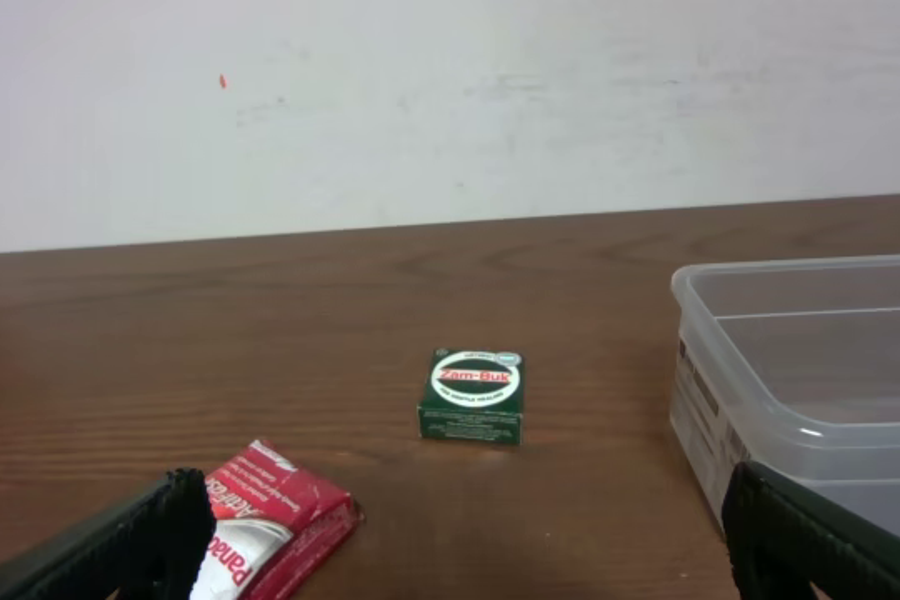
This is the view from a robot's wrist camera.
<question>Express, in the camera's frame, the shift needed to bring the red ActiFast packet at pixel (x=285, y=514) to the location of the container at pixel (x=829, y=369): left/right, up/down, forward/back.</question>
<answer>31.8 centimetres to the right / 5.5 centimetres up / 9.6 centimetres forward</answer>
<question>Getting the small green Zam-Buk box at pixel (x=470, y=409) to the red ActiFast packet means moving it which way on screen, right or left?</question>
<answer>Left</answer>
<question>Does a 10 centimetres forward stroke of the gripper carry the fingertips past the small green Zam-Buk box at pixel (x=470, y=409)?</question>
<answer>No</answer>
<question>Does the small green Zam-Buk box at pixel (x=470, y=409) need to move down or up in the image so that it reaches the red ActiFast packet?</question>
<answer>Down</answer>
